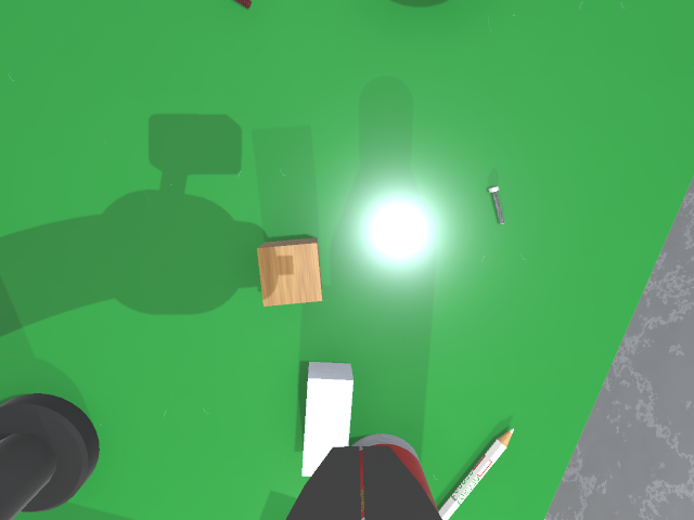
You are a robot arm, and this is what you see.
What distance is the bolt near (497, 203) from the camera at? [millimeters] Roughly 334 mm from the viewpoint.
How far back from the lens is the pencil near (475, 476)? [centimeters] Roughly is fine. Looks like 36 cm.
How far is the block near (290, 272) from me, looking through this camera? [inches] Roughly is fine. 12 in, roughly.
